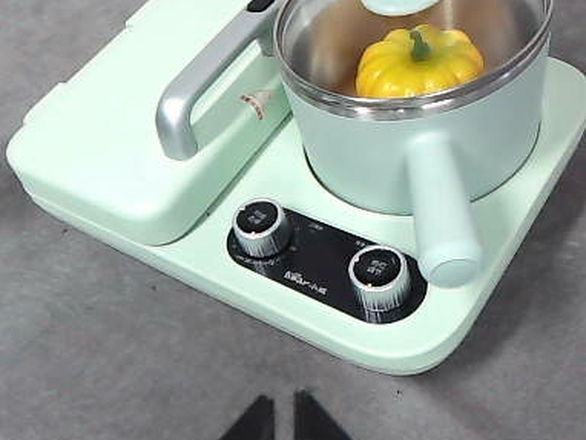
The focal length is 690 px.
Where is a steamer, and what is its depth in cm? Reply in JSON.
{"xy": [422, 140], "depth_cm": 36.8}
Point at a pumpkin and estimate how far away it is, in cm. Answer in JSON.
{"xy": [421, 62], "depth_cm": 42.8}
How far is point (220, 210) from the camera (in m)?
0.463
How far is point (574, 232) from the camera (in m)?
0.453
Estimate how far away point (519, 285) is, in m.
0.439
